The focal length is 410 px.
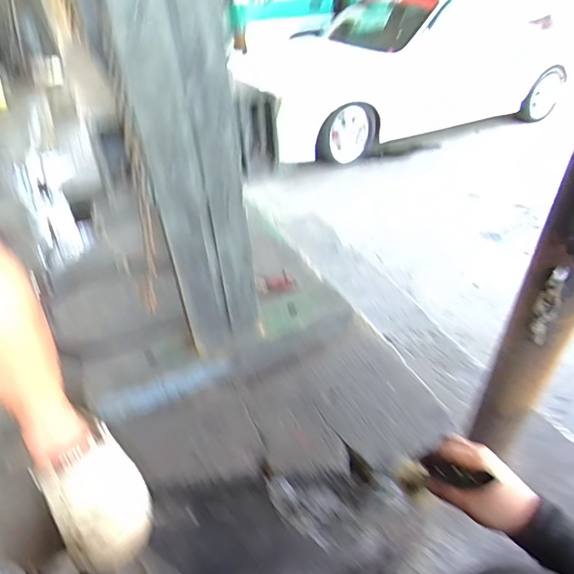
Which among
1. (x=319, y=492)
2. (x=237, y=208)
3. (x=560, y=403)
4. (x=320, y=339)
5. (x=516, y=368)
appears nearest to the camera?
(x=237, y=208)

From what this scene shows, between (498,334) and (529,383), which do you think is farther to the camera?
(498,334)

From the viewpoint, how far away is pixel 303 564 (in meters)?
0.968

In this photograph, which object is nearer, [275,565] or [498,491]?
[498,491]

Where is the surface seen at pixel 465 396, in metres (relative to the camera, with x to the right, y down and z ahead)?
(0.666, 0.408, 1.549)

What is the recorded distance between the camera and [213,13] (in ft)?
1.714

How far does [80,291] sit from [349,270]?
1.304 m

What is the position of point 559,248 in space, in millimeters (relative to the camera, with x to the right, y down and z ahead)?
(509, -72, 773)

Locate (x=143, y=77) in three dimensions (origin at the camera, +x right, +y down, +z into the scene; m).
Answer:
(-0.183, -0.266, 0.526)

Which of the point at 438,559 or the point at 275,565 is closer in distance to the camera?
the point at 275,565

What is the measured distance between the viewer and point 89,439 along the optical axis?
656mm

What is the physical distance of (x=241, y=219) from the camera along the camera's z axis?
2.324ft

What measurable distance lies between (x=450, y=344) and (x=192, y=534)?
1256 millimetres

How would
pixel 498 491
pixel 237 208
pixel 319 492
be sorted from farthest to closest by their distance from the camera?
1. pixel 319 492
2. pixel 237 208
3. pixel 498 491

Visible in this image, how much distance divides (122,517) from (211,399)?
0.829 feet

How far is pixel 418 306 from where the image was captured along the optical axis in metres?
1.899

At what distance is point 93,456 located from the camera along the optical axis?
0.653m

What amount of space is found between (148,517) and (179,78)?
2.130 feet

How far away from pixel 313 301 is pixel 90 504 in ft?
1.838

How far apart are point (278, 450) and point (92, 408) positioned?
358 mm

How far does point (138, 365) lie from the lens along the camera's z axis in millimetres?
831

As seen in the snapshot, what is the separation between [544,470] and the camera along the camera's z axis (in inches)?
51.18

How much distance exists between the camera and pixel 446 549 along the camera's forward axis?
1.153 meters
